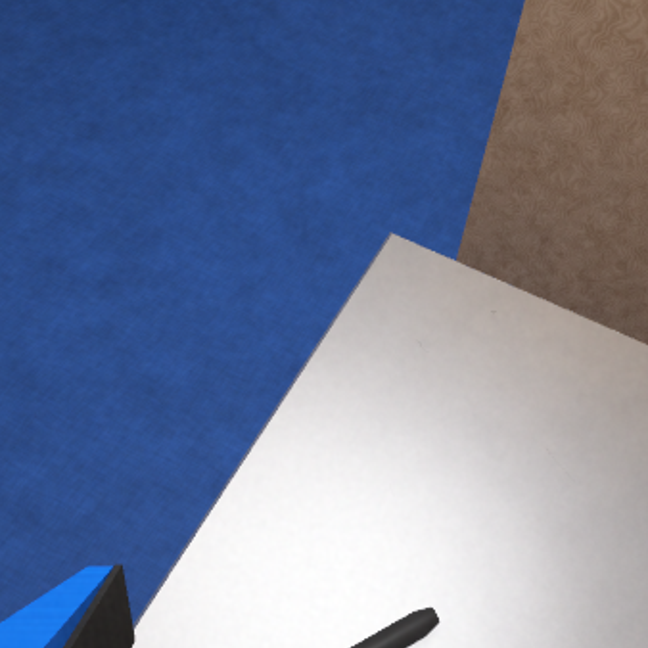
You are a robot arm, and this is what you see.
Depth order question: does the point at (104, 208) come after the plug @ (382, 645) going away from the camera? yep
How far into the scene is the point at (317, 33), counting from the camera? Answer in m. 1.53 m
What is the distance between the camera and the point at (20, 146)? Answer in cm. 133 cm
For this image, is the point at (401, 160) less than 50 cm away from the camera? nope
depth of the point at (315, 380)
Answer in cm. 32 cm
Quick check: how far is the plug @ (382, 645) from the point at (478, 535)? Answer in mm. 61 mm
